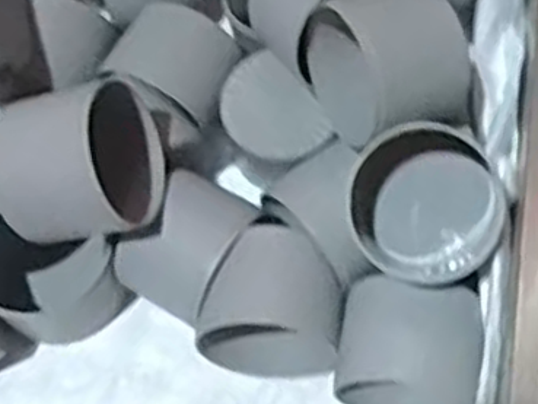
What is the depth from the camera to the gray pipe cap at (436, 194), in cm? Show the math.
Edges: (426, 121), (426, 286)
Physical span across the line of sight: about 12.0 cm
Span in pixels = 286 - 121 = 165 px
Focal length: about 960 px
Depth = focal length * physical span / span in pixels = 960 * 12.0 / 165 = 69.8 cm
